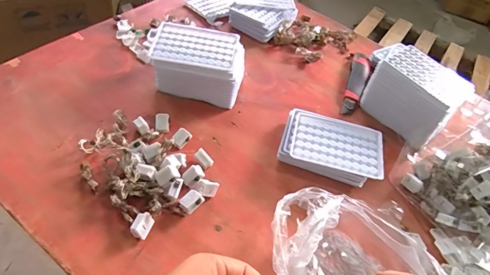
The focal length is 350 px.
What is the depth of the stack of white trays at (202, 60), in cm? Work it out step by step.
Edges: (149, 49), (244, 74)
Physical span ~ 16.2 cm
Span in pixels = sqrt((244 - 149)**2 + (74 - 49)**2) = 98 px
Depth = focal length * physical span / span in pixels = 350 * 16.2 / 98 = 57.9 cm
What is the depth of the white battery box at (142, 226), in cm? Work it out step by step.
Edges: (149, 212), (135, 237)
Physical span ~ 3.3 cm
Span in pixels = sqrt((149 - 135)**2 + (237 - 212)**2) = 29 px
Depth = focal length * physical span / span in pixels = 350 * 3.3 / 29 = 39.8 cm
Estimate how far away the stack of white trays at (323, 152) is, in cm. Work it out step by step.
Edges: (281, 138), (384, 169)
Physical span ~ 16.0 cm
Span in pixels = sqrt((384 - 281)**2 + (169 - 138)**2) = 108 px
Depth = focal length * physical span / span in pixels = 350 * 16.0 / 108 = 51.9 cm
